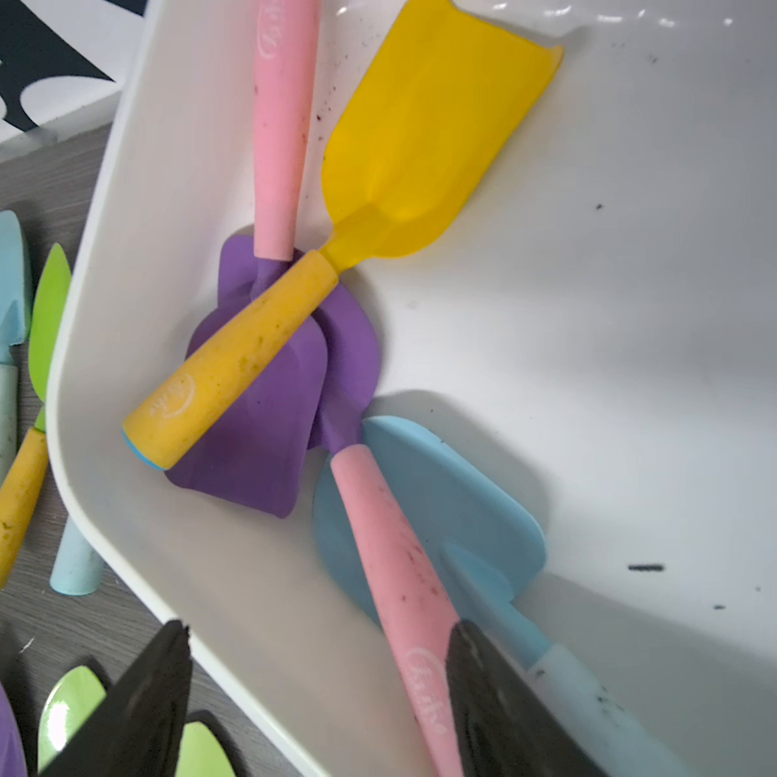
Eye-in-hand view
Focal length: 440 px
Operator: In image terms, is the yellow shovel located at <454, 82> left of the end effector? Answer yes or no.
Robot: no
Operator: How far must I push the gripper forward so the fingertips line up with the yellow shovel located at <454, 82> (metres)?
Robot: 0.117
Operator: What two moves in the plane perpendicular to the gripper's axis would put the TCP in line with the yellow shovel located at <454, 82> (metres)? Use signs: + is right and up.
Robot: 0.043, 0.110
